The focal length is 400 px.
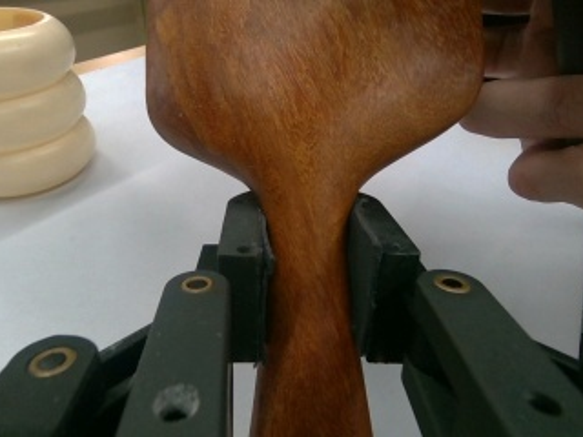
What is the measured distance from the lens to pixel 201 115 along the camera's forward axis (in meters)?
0.094

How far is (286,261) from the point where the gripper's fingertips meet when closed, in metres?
0.023

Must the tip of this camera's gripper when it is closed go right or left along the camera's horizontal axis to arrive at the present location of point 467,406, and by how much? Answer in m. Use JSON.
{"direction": "right", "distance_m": 0.023}

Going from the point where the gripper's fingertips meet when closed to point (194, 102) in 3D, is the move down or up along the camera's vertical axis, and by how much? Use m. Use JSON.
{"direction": "up", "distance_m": 0.035}

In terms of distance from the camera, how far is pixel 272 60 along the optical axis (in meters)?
0.091

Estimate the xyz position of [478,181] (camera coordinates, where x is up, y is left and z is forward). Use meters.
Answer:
(0.028, -0.137, 0.302)

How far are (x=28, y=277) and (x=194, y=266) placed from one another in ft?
0.290

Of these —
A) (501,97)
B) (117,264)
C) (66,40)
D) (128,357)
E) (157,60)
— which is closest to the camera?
(128,357)

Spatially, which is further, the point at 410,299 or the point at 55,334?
the point at 55,334

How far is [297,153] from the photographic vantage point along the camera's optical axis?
0.306 feet

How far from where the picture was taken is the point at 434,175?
1.005 ft

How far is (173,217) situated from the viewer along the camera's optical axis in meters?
0.249

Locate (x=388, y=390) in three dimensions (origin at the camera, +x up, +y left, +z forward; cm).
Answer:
(-7.2, -4.1, 16.9)

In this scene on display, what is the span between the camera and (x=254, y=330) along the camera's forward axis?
0.080 m

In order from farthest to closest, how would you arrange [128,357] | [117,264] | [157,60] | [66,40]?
1. [66,40]
2. [117,264]
3. [157,60]
4. [128,357]

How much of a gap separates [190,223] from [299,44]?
174 millimetres

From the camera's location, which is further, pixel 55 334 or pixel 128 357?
pixel 55 334

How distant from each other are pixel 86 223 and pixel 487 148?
0.317m

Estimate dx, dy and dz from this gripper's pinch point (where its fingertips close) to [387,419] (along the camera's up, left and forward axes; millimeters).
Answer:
(-72, -37, 46)

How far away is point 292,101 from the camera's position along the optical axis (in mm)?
92

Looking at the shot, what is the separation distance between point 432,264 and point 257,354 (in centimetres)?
17.0

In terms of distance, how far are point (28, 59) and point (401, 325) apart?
24.4cm

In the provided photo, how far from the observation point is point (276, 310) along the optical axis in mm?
90

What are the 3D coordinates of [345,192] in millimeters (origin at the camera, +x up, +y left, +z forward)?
(6, -13, 96)

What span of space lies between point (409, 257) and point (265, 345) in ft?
0.122

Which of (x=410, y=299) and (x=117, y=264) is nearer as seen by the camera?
(x=410, y=299)

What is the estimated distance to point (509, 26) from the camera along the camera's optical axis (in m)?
0.153
